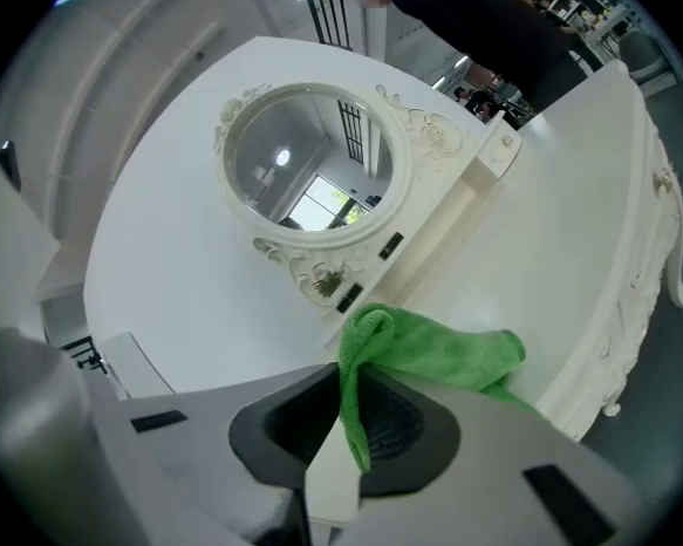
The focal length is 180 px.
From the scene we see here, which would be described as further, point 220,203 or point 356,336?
point 220,203

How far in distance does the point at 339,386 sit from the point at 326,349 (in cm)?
30.9

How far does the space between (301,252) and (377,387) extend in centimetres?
43.2

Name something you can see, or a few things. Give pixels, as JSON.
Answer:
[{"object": "ornate oval mirror", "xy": [309, 164]}, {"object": "tabletop", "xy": [560, 252]}, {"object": "cloth", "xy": [444, 352]}]

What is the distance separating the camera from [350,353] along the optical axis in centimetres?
10.3

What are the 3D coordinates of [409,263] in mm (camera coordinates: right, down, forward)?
(175, -26, 436)

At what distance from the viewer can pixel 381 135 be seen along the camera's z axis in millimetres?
429

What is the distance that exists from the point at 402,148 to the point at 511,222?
34.0 centimetres

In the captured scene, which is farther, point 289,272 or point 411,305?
point 289,272

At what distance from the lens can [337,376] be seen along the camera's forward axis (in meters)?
0.097

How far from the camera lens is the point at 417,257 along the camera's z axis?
0.431 metres

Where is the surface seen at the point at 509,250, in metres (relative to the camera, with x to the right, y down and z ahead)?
(0.214, -0.030, 0.172)

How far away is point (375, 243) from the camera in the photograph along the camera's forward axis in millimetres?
451

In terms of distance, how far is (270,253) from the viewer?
19.19 inches

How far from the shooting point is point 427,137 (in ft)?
1.247

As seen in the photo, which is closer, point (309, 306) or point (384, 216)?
point (384, 216)

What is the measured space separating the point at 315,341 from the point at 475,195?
641 millimetres

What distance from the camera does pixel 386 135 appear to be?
0.414 meters
